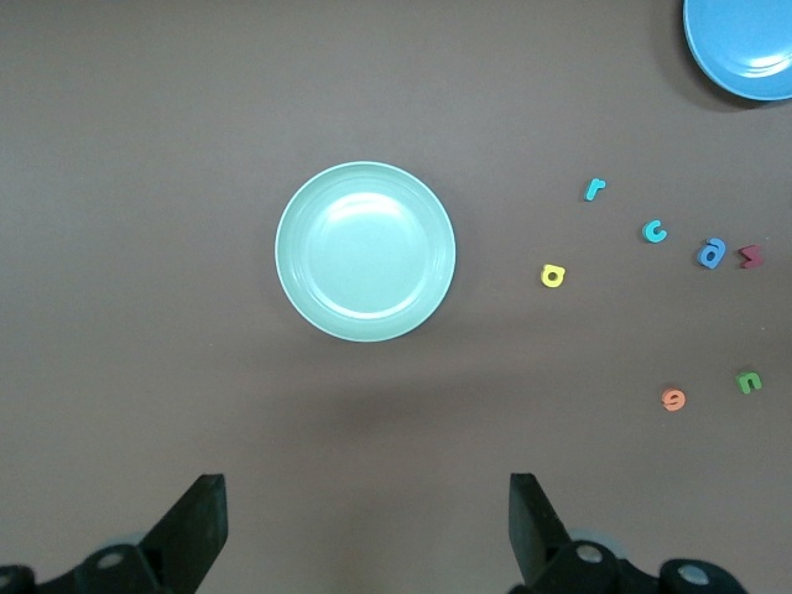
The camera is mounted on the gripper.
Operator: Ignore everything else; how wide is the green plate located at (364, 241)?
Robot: approximately 19.7 centimeters
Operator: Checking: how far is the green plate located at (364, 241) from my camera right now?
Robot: approximately 54.4 centimeters
